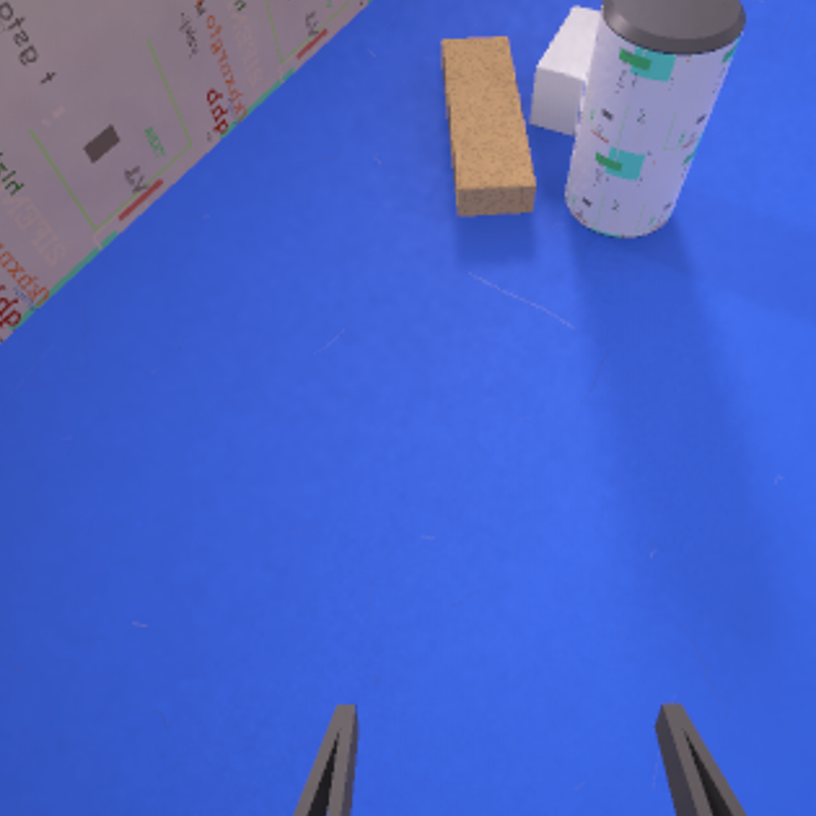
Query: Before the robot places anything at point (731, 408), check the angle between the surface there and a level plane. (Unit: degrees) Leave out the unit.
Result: 0
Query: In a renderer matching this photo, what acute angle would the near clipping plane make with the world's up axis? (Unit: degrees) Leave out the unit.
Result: 60
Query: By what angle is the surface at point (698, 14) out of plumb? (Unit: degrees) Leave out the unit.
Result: 90
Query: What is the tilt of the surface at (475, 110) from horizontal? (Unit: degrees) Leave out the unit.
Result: 0
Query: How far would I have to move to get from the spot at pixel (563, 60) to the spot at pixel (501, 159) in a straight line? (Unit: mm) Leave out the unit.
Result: 80
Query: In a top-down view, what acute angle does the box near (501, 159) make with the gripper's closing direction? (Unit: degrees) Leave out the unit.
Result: 86
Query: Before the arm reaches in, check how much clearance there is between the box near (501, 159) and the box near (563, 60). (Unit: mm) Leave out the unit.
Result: 9
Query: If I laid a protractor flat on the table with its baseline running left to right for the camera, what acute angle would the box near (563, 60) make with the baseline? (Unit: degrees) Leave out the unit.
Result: 64
